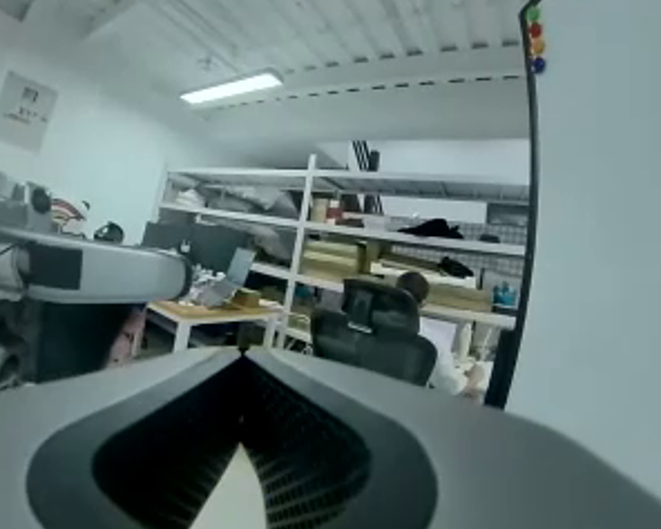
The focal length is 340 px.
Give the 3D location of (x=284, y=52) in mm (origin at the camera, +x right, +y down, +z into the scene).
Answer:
(-326, -1797, 2499)

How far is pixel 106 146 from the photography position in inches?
100.13

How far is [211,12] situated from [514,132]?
267.4cm

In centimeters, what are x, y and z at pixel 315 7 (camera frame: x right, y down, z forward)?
(-1.8, -173.2, 190.3)

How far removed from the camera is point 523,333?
528 millimetres

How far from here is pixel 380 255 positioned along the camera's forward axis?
252.2cm

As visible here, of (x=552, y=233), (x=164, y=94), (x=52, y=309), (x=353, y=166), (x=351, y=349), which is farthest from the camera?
(x=353, y=166)

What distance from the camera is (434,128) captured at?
111.15 inches

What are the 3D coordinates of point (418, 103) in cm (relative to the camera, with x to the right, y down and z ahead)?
(84.5, -139.3, 284.7)

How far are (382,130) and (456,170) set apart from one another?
7.291 ft

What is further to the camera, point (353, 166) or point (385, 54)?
point (353, 166)

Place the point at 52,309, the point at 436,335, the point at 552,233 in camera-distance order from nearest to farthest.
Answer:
1. the point at 52,309
2. the point at 552,233
3. the point at 436,335

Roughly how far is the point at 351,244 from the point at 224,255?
97.3cm

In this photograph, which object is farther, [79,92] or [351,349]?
[79,92]

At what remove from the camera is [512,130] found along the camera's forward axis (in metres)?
2.640

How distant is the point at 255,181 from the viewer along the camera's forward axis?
124.66 inches

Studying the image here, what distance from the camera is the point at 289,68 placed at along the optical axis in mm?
2766

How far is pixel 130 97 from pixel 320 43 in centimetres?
196.1

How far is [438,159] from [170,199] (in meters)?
3.785

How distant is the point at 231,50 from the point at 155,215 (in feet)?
6.369

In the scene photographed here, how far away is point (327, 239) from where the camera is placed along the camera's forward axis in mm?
2590

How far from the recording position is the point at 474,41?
2.108 meters

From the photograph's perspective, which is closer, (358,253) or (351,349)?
(351,349)
